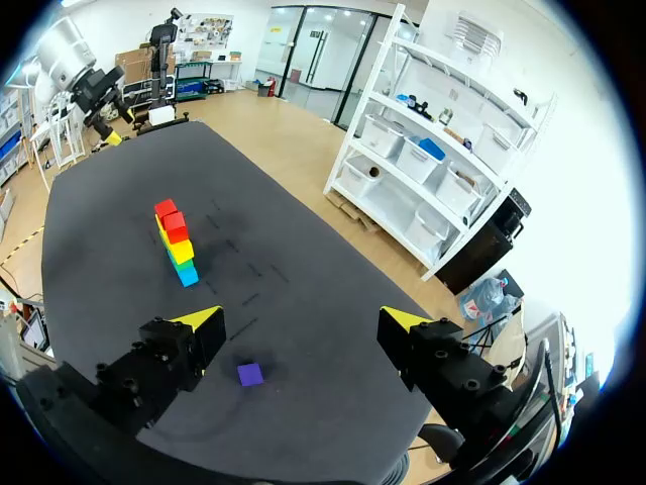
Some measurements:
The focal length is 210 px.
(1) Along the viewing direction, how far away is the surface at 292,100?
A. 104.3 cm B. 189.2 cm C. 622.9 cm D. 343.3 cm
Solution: D. 343.3 cm
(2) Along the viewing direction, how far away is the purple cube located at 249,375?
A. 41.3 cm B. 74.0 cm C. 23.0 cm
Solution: C. 23.0 cm
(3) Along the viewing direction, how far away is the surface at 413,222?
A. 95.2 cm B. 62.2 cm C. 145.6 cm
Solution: C. 145.6 cm
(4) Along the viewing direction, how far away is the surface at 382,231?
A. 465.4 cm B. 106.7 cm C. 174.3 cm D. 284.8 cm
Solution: C. 174.3 cm
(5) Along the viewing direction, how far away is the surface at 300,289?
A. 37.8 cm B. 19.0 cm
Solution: A. 37.8 cm
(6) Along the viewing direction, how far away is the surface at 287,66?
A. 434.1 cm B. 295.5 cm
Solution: B. 295.5 cm
